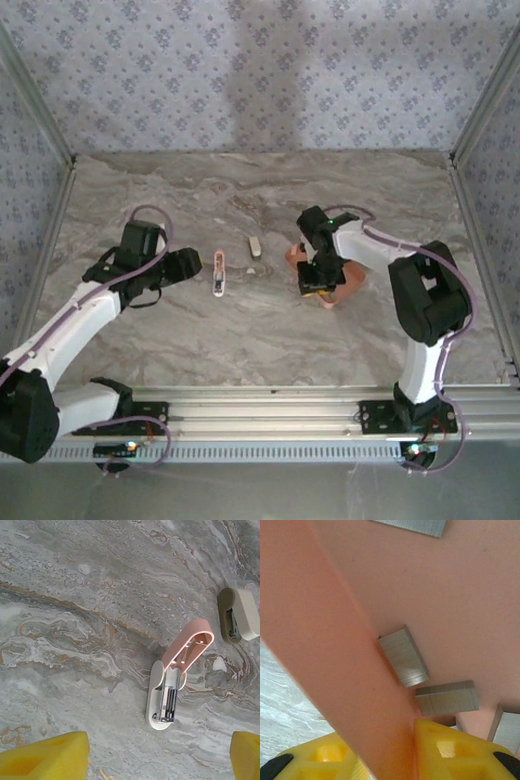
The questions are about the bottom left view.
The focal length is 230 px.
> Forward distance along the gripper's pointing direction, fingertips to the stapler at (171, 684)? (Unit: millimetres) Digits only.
117
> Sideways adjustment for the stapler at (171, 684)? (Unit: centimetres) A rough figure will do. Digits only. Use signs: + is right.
1
